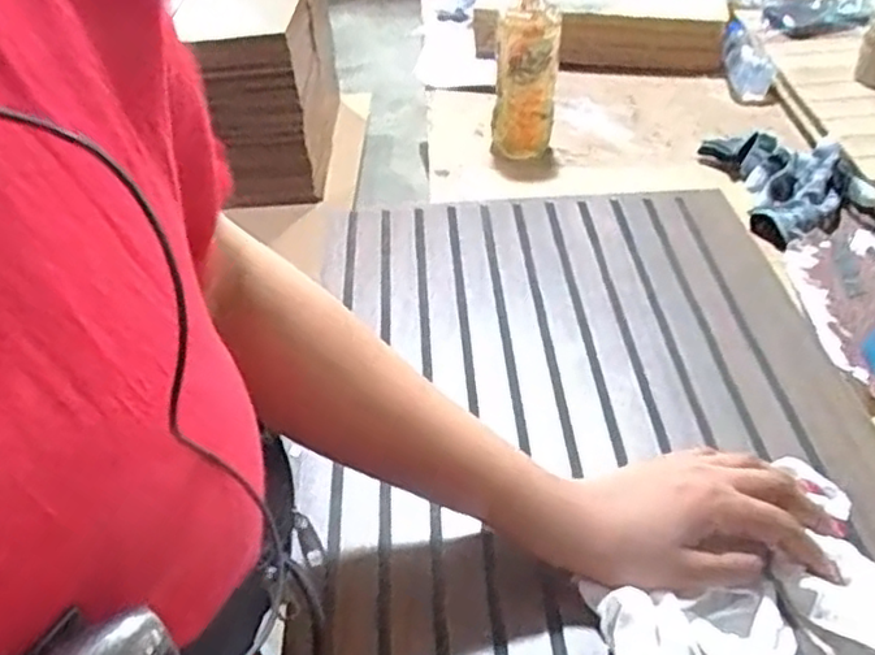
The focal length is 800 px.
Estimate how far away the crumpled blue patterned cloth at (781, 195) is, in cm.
84.5
